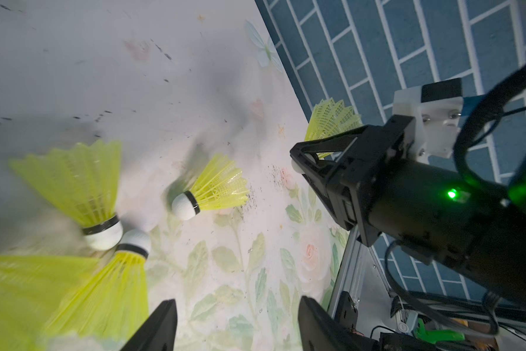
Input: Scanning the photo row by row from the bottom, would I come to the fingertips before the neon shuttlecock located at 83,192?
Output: yes
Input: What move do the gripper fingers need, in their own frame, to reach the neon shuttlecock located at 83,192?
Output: 10.6cm left, 2.5cm up, 5.9cm forward
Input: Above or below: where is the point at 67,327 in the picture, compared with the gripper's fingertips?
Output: below
